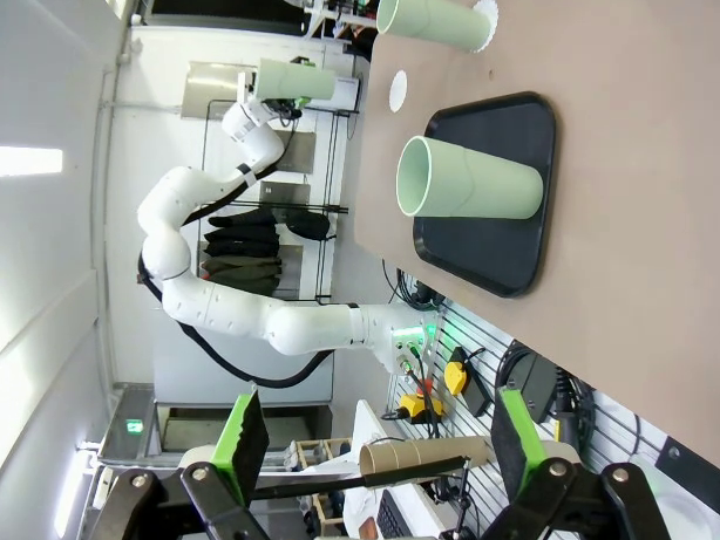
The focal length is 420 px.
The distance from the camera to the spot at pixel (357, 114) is 420 cm.
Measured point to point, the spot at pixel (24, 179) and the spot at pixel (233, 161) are 220 cm apart.
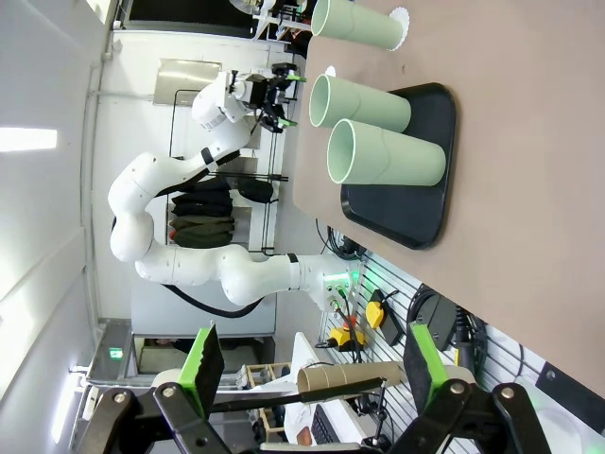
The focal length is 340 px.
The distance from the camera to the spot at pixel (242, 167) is 428 cm.
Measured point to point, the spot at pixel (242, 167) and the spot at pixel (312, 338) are 230 cm apart.
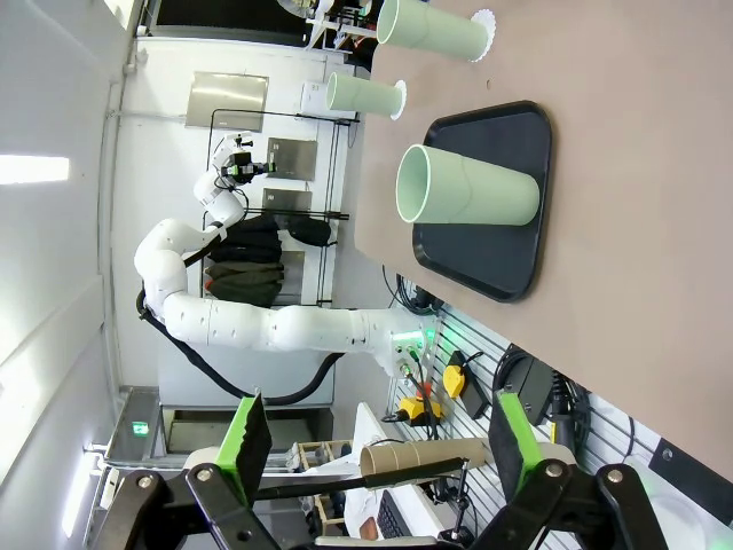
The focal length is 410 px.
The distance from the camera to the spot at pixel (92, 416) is 350 cm.
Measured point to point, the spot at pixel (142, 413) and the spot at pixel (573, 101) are 520 cm apart.
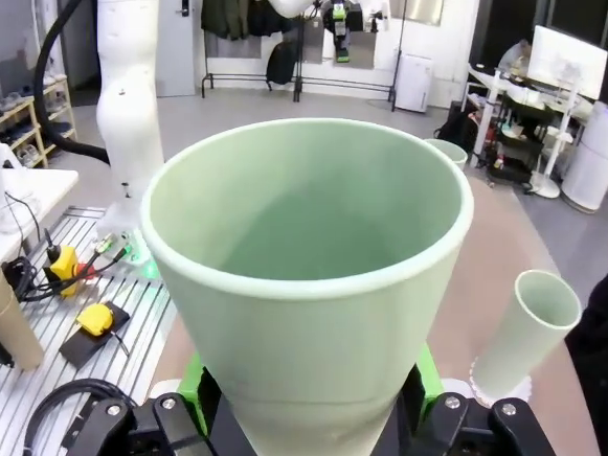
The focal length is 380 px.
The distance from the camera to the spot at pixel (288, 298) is 6 cm.
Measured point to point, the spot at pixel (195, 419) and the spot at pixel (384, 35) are 412 cm apart.
